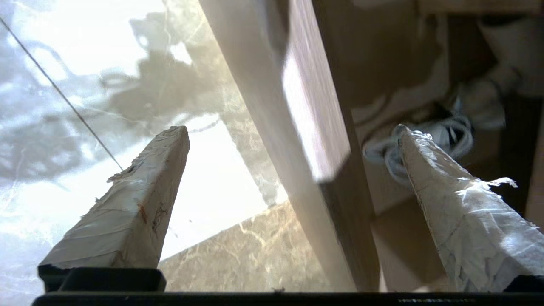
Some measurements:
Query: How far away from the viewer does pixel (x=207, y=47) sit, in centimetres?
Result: 43 centimetres
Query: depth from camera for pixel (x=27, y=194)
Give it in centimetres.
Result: 44 centimetres
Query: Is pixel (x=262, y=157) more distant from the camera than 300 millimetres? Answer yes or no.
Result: yes
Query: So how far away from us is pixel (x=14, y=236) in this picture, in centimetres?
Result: 46 centimetres
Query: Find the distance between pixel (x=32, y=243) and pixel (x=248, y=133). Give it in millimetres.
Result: 421 millimetres
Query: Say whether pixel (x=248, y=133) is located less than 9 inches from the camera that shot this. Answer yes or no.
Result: no
